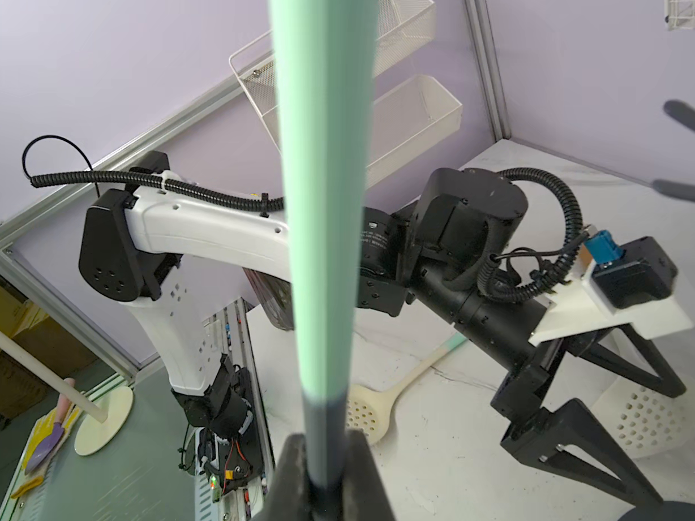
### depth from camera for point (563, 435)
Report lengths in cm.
Roughly 26 centimetres.

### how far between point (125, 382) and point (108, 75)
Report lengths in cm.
roughly 63 centimetres

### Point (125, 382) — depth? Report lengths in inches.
34 inches.

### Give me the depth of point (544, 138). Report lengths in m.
Point (544, 138) sits about 0.83 metres away.

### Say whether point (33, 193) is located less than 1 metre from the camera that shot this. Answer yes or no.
Yes.

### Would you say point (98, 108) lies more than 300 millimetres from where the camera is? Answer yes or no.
Yes.

